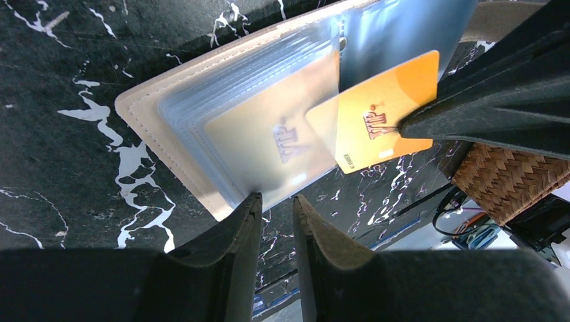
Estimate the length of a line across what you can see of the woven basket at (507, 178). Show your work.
Actual size ≈ 9.8 cm
Edges: (454, 176), (546, 195)
Size in pixels = √((546 - 454)² + (195 - 176)²) = 94 px
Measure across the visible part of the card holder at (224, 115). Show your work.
Actual size ≈ 14.9 cm
Edges: (165, 164), (464, 27)
Size in pixels = √((464 - 165)² + (164 - 27)²) = 329 px
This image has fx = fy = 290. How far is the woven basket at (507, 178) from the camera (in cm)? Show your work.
Depth = focal length · actual size / size in pixels = 290 · 9.8 / 94 = 30.2 cm
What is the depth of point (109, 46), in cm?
8.2
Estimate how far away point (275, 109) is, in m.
0.109
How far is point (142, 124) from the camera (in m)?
0.098
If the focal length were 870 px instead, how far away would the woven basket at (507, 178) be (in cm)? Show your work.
Depth = focal length · actual size / size in pixels = 870 · 9.8 / 94 = 90.7 cm
